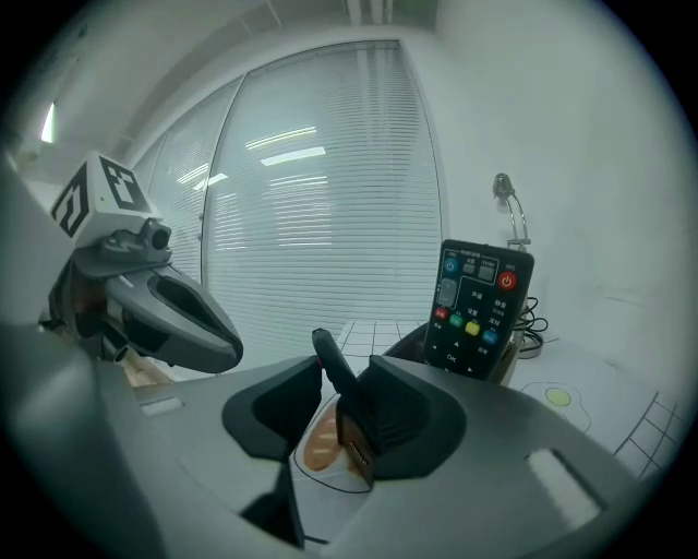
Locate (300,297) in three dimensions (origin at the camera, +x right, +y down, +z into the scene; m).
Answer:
(-0.182, 0.080, 0.612)

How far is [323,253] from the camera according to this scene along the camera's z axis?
59.0 cm

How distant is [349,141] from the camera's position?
1.791 feet

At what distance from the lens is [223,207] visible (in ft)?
2.137

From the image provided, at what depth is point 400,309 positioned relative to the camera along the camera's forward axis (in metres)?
0.556

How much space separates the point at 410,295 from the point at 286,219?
54.2 centimetres

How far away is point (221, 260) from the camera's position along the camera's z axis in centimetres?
66.7

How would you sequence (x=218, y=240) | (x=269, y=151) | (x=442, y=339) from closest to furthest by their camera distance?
(x=442, y=339) → (x=269, y=151) → (x=218, y=240)

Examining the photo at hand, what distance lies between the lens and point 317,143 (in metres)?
0.564

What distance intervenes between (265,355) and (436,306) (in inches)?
30.81

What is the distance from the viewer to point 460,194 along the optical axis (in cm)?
46.8

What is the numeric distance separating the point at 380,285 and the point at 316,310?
251 mm

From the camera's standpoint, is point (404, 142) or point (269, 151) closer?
point (404, 142)

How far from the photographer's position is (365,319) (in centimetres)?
56.9

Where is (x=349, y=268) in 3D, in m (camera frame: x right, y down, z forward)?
(0.005, -0.030, 0.579)

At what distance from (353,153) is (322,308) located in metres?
0.606

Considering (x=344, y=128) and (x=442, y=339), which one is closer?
(x=442, y=339)

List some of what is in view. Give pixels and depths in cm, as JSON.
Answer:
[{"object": "container", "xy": [409, 344], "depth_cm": 16.6}, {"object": "remote control", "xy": [477, 308], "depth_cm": 7.1}]
